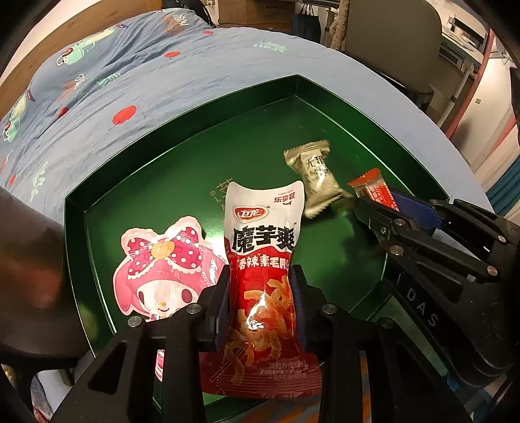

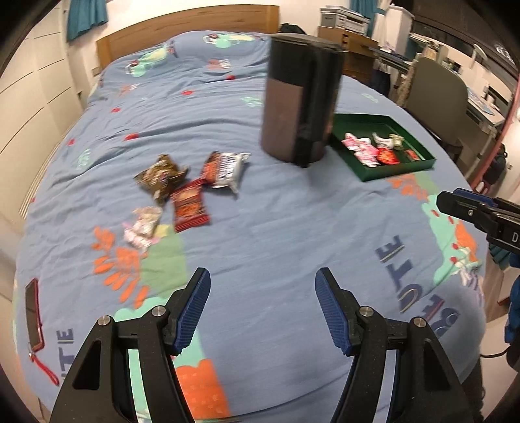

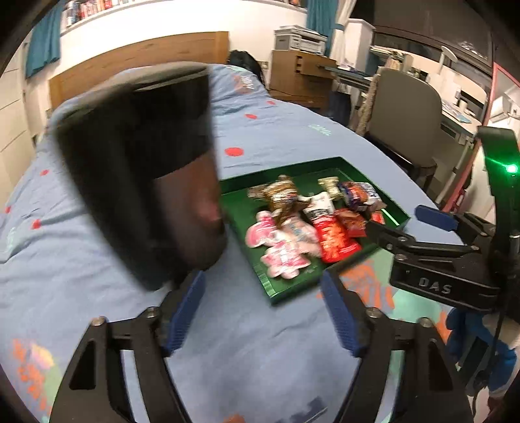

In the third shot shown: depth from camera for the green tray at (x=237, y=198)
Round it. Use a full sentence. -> The distance from the camera to the green tray at (x=237, y=198) comes out to 34 cm.
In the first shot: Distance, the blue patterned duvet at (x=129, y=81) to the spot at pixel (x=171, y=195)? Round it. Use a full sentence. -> The spot at pixel (x=171, y=195) lies at a distance from the blue patterned duvet at (x=129, y=81) of about 38 cm.
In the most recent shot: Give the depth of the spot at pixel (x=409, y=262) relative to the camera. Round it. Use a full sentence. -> The camera sees the spot at pixel (x=409, y=262) at a depth of 10 cm.
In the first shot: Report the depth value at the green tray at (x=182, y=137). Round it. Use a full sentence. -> The camera sees the green tray at (x=182, y=137) at a depth of 18 cm.
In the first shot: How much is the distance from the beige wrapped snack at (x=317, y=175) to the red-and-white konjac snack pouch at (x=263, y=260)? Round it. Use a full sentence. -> In the real scene, the beige wrapped snack at (x=317, y=175) and the red-and-white konjac snack pouch at (x=263, y=260) are separated by 7 cm, point to point.
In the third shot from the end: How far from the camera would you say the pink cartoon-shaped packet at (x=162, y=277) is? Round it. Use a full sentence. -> The photo places the pink cartoon-shaped packet at (x=162, y=277) at a depth of 12 cm.
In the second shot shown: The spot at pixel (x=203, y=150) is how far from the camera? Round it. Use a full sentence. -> The camera is separated from the spot at pixel (x=203, y=150) by 36 cm.
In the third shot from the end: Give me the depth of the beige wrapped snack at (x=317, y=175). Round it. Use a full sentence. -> The range from the camera to the beige wrapped snack at (x=317, y=175) is 14 cm.
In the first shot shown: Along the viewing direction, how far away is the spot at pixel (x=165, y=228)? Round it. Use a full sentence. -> The distance from the camera to the spot at pixel (x=165, y=228) is 14 cm.
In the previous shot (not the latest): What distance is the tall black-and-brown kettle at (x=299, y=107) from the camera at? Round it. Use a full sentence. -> In camera coordinates, the tall black-and-brown kettle at (x=299, y=107) has a depth of 27 cm.
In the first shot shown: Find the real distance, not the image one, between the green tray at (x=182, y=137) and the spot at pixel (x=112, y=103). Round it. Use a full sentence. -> The actual distance between the green tray at (x=182, y=137) and the spot at pixel (x=112, y=103) is close to 24 cm.
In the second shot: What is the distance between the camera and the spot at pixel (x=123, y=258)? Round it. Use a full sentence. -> The camera sees the spot at pixel (x=123, y=258) at a depth of 24 cm.
